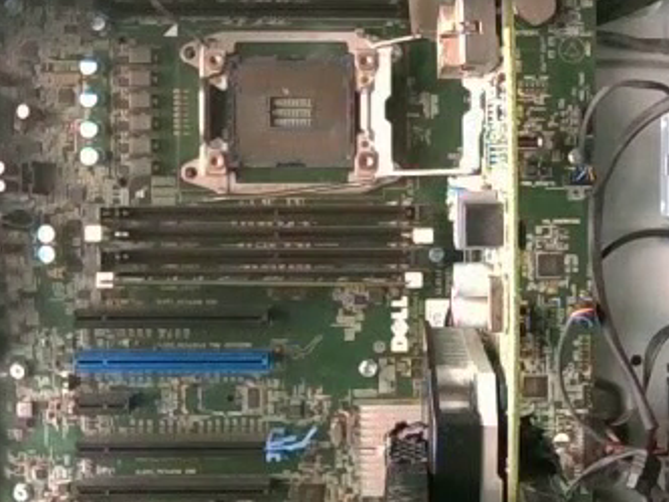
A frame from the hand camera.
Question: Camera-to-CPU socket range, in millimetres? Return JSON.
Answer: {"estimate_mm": 371}

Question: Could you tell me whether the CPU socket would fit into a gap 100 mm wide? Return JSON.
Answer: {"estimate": true}

